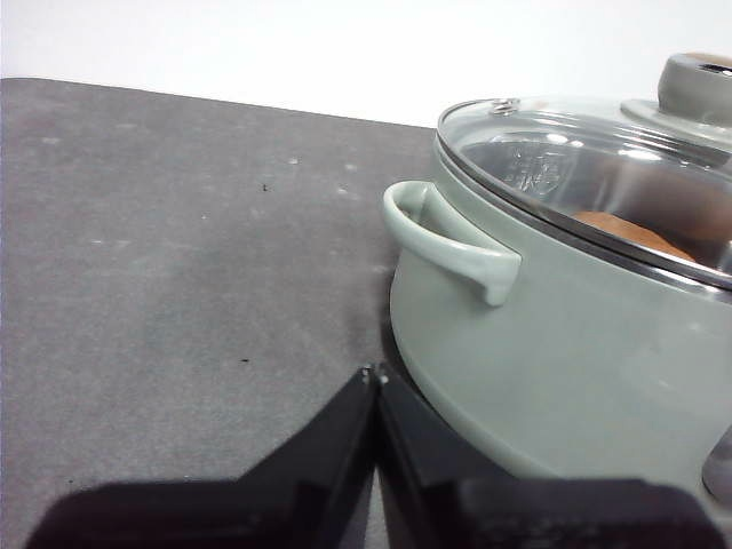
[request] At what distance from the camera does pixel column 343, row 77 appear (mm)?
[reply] approx. 727 millimetres
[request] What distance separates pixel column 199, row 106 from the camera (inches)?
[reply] approx. 26.6 inches
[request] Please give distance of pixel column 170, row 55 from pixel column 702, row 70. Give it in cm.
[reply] approx. 62.8 centimetres
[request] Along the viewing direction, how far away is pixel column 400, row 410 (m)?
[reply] approx. 0.103 metres
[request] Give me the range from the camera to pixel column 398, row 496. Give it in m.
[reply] approx. 0.092 metres
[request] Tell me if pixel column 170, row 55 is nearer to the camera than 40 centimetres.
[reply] no
